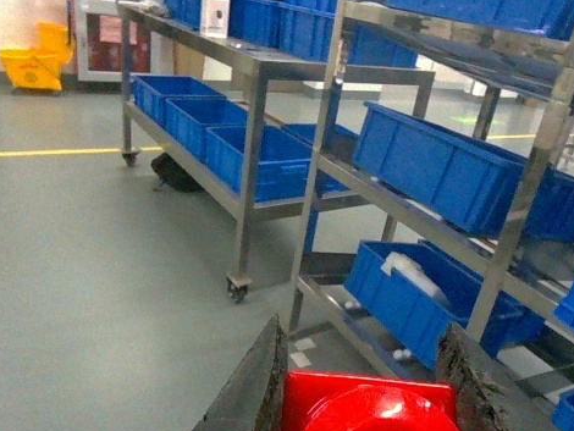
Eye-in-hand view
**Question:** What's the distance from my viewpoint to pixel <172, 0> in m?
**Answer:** 2.42

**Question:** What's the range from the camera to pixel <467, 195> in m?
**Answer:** 1.06

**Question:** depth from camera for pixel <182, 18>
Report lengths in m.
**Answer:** 2.33

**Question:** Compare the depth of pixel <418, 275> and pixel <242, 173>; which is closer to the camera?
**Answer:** pixel <418, 275>

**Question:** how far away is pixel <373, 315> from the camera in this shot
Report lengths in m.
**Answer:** 1.56

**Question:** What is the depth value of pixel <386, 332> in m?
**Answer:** 1.54

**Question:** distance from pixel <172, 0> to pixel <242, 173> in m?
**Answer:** 1.25

